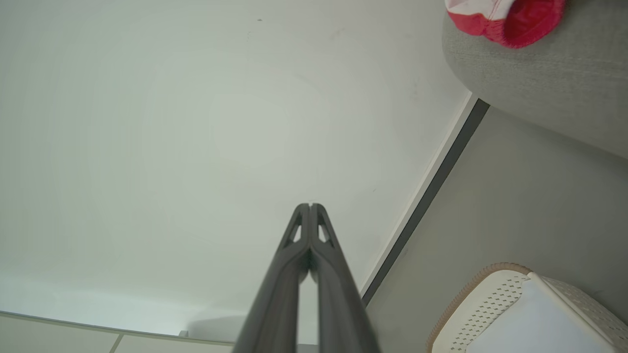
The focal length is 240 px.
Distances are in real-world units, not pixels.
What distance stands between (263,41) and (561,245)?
69.3 centimetres

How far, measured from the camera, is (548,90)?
0.19m

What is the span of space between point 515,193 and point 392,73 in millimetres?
382

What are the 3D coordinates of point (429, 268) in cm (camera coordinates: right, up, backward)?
(35.5, -21.9, -71.1)

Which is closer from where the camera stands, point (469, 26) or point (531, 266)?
point (469, 26)

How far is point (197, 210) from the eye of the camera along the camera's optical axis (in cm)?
71.7

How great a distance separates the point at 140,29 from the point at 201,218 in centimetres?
49.2

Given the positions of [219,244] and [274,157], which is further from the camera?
[219,244]

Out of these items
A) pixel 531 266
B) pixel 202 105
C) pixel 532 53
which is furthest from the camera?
pixel 202 105

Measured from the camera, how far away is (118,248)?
779 mm

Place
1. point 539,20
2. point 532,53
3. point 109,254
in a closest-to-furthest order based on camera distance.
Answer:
point 539,20
point 532,53
point 109,254

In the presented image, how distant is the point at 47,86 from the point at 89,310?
89.0 cm

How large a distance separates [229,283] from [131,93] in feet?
2.23

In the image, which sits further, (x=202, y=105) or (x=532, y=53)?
(x=202, y=105)

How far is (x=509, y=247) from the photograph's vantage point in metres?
0.49

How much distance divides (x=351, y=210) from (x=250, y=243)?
353 mm

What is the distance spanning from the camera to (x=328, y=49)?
513mm

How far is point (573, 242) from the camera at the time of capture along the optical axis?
0.38m

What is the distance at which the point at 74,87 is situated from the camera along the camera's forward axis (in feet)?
1.71

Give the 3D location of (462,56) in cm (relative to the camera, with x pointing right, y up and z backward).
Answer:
(18.1, 16.9, -27.8)

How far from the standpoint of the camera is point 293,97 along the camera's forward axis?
56.2cm

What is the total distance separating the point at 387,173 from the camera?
68.7 centimetres

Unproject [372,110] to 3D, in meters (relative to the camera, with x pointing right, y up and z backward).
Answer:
(0.149, 0.215, -0.589)
